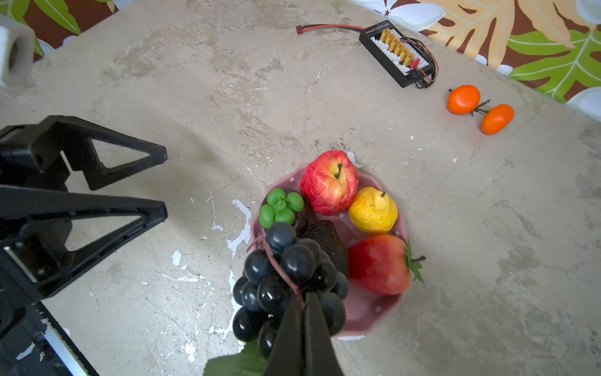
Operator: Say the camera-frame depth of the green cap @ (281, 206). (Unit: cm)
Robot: About 22.3 cm.
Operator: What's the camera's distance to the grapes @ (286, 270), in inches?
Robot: About 4.0 in.
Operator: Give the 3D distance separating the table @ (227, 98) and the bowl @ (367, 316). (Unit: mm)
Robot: Roughly 366 mm in a straight line.
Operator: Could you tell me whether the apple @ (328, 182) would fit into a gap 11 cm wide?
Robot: Yes.
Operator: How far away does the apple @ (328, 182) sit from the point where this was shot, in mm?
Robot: Close to 226 mm.
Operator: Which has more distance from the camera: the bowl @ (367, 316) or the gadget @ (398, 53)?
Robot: The gadget, by depth.
